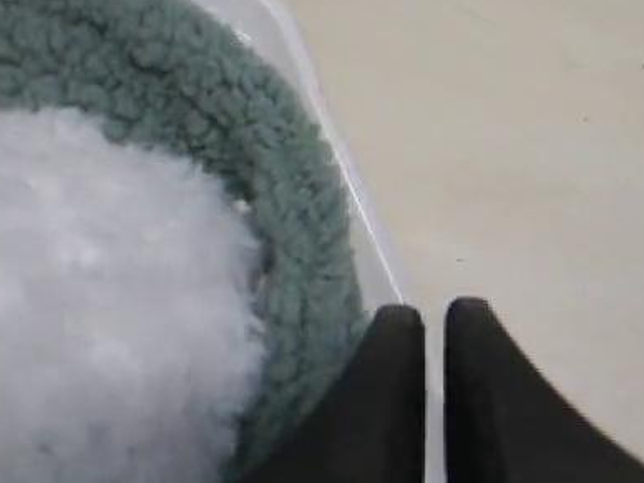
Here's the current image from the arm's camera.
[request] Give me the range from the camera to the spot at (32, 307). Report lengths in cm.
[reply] 12.5 centimetres
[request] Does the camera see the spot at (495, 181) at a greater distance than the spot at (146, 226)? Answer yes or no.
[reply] Yes
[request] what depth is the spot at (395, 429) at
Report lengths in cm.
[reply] 8.3 centimetres
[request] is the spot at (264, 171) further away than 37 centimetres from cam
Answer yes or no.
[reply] No
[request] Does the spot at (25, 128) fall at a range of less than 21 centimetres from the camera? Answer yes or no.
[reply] Yes
